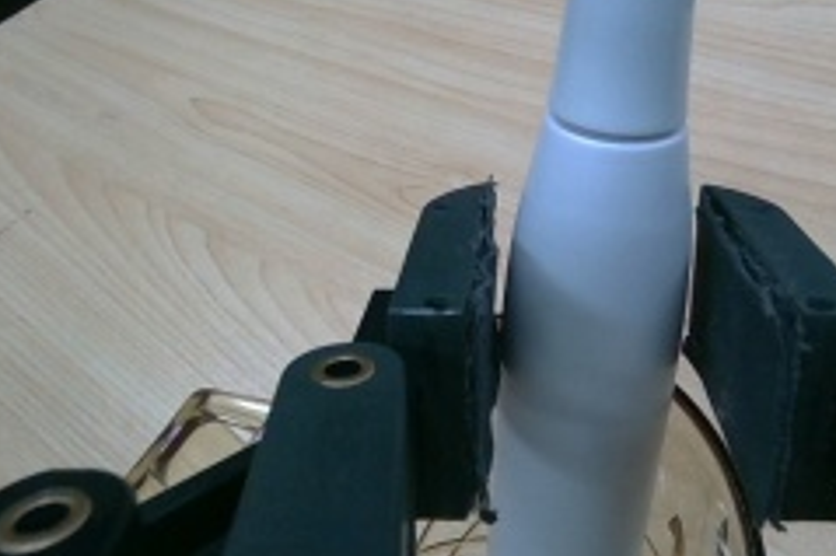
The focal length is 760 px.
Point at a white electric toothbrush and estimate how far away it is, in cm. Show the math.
Location: (599, 243)
Edge pixels: (527, 192), (691, 208)
Apparent span = sqrt((691 - 527)^2 + (208 - 192)^2) = 165 px
Physical span: about 1.9 cm
Distance = focal length * physical span / apparent span = 760 * 1.9 / 165 = 8.8 cm
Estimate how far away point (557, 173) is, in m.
0.086
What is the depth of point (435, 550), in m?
0.181
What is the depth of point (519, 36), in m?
0.343
